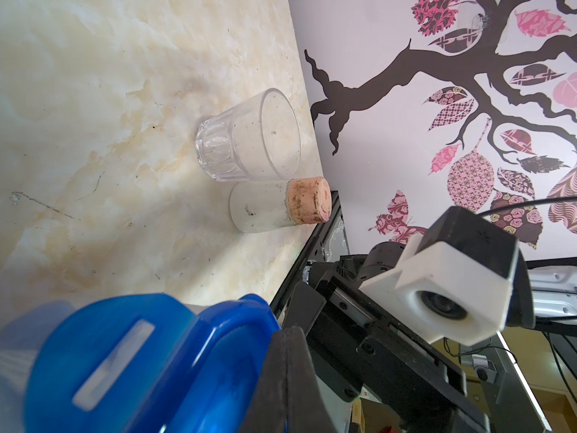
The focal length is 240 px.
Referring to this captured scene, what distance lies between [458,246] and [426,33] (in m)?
0.59

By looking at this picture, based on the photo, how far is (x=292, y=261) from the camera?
451mm

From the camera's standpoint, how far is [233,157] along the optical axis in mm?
232

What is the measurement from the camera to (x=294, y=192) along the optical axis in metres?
0.26

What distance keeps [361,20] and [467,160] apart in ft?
1.28

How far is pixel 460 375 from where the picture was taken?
0.16 meters

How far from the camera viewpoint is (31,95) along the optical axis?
0.14 metres

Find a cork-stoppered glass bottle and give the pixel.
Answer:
(271, 205)

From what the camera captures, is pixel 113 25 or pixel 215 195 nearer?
pixel 113 25

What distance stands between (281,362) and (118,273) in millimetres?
167

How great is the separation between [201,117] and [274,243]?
0.21m

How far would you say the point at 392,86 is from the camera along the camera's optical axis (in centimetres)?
57.0

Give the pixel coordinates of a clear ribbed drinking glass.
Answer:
[252, 139]

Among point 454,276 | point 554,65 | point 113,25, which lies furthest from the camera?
point 554,65

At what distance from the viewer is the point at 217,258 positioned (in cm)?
27.9

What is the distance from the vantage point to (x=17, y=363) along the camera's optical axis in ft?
0.44

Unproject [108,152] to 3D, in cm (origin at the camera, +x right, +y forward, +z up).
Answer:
(-13.7, 17.9, 4.5)

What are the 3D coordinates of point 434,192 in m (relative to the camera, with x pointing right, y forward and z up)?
(0.375, 0.632, 0.058)

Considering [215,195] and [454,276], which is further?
[215,195]
